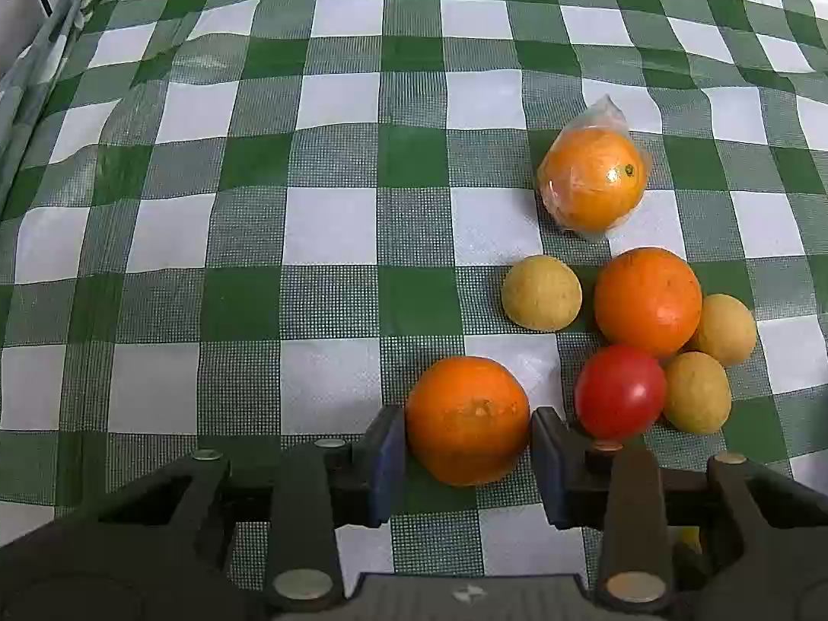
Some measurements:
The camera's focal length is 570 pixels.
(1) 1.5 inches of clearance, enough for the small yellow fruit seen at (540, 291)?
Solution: Yes
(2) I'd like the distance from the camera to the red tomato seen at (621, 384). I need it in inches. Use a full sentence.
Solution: The camera sees the red tomato seen at (621, 384) at a depth of 6.6 inches.
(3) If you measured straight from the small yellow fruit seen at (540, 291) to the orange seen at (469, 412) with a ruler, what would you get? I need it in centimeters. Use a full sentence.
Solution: The straight-line distance between the small yellow fruit seen at (540, 291) and the orange seen at (469, 412) is 5.5 centimeters.
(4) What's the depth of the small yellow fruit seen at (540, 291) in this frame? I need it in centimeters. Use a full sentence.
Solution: Relative to the camera, the small yellow fruit seen at (540, 291) sits at a depth of 18.3 centimeters.
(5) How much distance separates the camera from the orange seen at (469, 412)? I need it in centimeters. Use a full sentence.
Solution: From the lens, the orange seen at (469, 412) is about 14.3 centimeters away.
